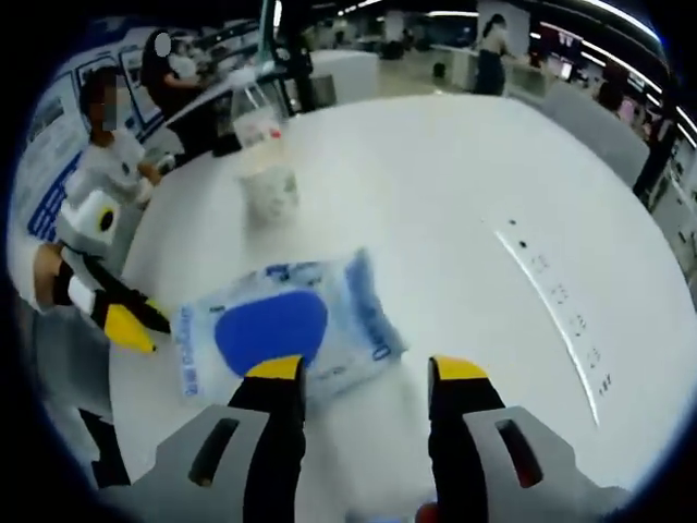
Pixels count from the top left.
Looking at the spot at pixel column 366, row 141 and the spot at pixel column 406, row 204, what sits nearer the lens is the spot at pixel column 406, row 204.
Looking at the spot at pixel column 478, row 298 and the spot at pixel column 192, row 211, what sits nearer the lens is the spot at pixel column 478, row 298.
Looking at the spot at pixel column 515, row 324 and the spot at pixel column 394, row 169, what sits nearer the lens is the spot at pixel column 515, row 324.
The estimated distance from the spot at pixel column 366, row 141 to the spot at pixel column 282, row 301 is 11.8in.
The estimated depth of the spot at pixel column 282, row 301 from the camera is 7.5in.
